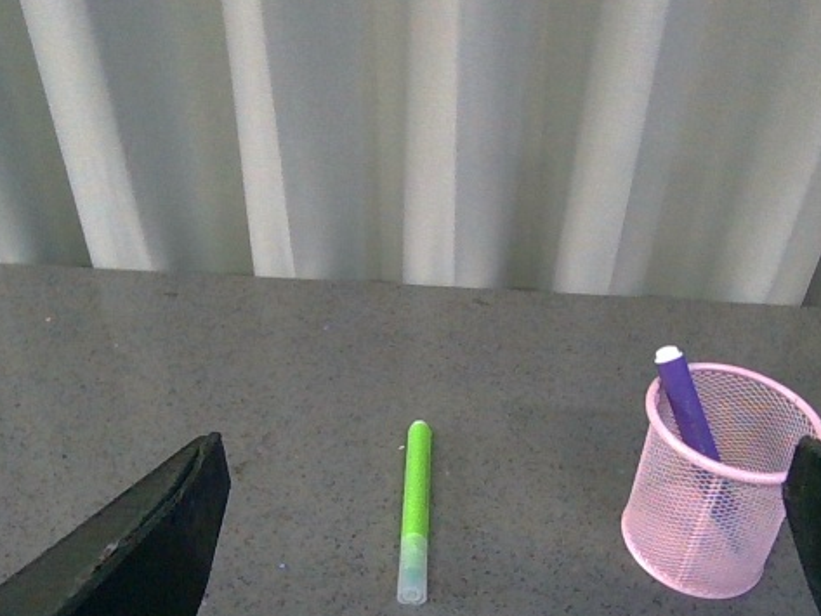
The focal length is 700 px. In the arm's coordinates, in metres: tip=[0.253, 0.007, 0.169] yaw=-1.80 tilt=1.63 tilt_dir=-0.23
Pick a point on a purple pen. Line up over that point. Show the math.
Purple pen: at (670, 361)
Going straight down, the gripper lands: below the image
Offset right in the image ≈ 0.120 m
Offset up in the image ≈ 0.235 m
Image right, in the arm's axes = (cos(yaw), sin(yaw)) = (cos(-1.80), sin(-1.80)) = (-0.227, -0.974)
Image up, in the arm's axes = (-sin(yaw), cos(yaw)) = (0.974, -0.227)
Move = offset right * image right + offset up * image up = 0.120 * (-0.227, -0.974) + 0.235 * (0.974, -0.227) = (0.202, -0.170) m
Goal = tip + move = (0.253, 0.007) + (0.202, -0.170) = (0.455, -0.163) m
Distance to move = sqrt(0.202^2 + (-0.170)^2) = 0.264 m
Already lined up (within 0.02 m)? 0.264 >= 0.02, so no
